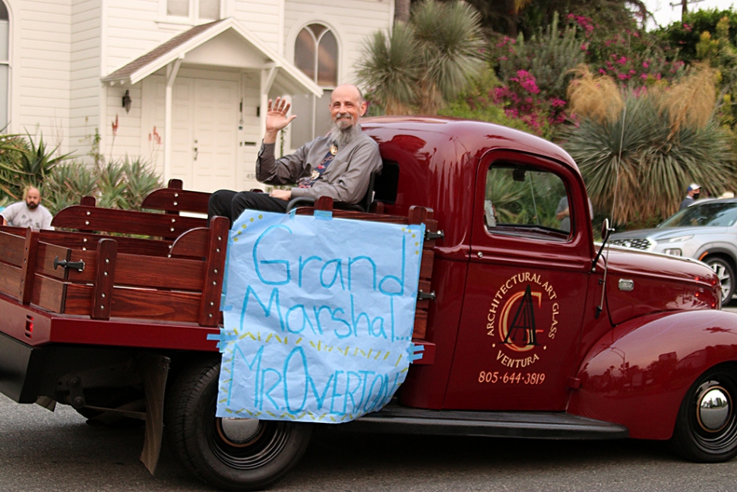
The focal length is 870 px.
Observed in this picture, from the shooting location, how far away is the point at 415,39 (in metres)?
19.0

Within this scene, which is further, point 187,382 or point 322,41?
point 322,41

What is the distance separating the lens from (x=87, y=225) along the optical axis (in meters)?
5.50

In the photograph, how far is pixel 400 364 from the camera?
4789 millimetres

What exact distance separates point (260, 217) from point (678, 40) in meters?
26.6

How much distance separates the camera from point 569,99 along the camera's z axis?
21.6 meters

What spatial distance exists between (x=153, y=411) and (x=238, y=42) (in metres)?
13.0

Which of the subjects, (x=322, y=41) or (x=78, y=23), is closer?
(x=78, y=23)

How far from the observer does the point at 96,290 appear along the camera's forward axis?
409cm

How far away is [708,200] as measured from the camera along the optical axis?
14234mm

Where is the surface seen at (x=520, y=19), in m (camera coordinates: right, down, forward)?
(4.86, -7.26, 28.06)

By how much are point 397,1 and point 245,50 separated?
4.92m

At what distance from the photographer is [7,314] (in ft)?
14.8

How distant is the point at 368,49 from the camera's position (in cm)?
1914

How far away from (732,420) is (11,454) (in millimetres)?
4479

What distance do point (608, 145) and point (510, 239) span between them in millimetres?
13523

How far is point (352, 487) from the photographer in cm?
479

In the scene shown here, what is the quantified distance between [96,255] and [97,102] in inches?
511

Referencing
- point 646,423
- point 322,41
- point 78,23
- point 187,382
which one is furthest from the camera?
point 322,41

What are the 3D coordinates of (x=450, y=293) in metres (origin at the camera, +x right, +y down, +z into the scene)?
(0.47, 0.27, 4.98)

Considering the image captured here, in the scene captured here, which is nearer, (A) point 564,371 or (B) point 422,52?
(A) point 564,371

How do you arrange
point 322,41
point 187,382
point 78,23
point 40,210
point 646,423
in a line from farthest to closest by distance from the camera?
1. point 322,41
2. point 78,23
3. point 40,210
4. point 646,423
5. point 187,382

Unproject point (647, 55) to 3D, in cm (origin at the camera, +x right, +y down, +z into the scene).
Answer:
(778, -529, 2436)
